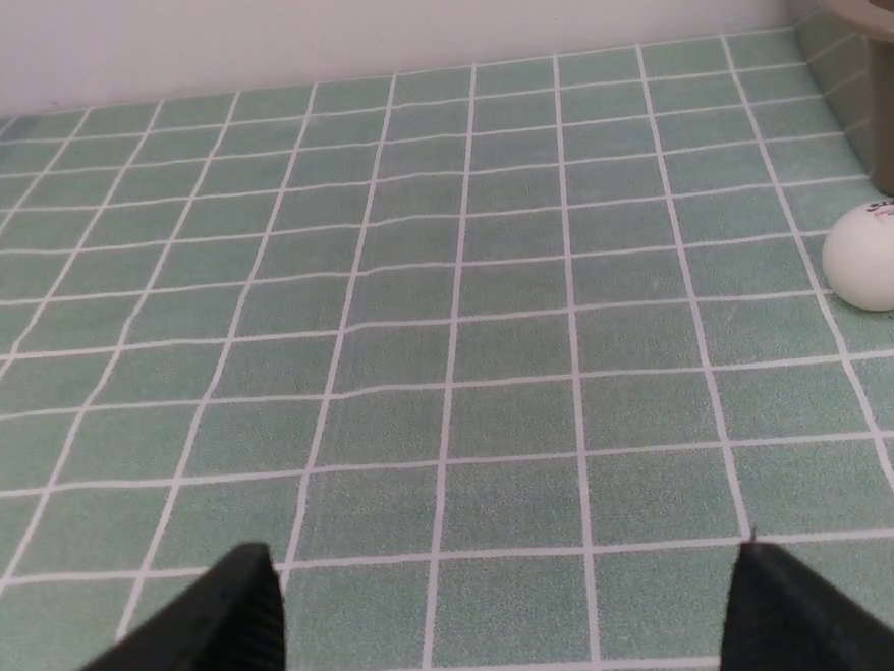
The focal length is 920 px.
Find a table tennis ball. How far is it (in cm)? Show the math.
Pixel: (881, 261)
Endpoints: (875, 203), (887, 310)
Size in pixels = √((887 - 875)² + (310 - 203)²) = 108 px
Actual size ≈ 3.9 cm
Depth = focal length × actual size / size in pixels = 920 × 3.9 / 108 = 33.2 cm
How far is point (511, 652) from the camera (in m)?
0.263
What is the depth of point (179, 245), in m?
0.445
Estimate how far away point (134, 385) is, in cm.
37.3
